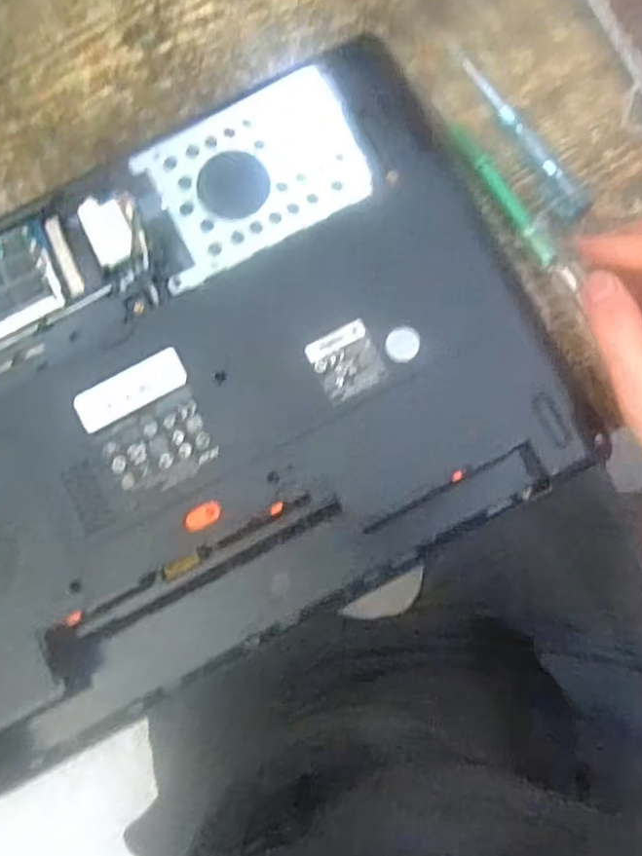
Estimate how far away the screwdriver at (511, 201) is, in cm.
34.1
